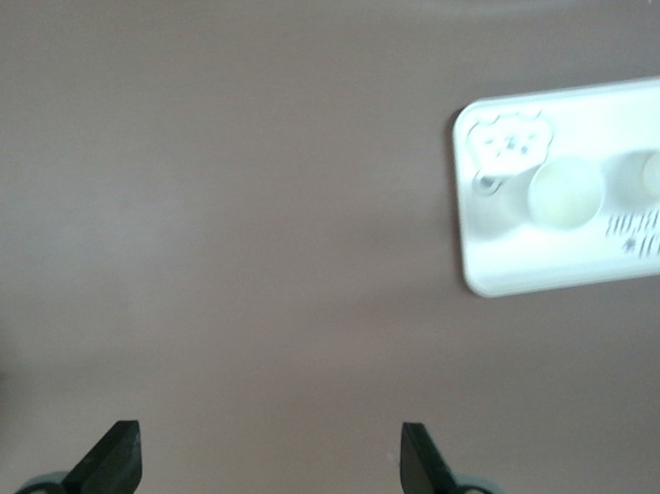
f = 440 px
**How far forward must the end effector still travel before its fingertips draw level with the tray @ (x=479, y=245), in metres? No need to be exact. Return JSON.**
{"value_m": 0.36}

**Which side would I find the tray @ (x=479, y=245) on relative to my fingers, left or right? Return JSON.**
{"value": "right"}

